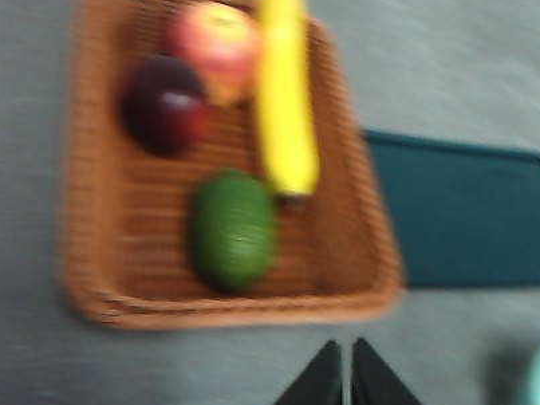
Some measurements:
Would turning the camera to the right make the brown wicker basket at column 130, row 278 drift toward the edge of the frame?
yes
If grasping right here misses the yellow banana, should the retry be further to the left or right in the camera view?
left
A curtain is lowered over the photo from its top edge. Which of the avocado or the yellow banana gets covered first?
the yellow banana
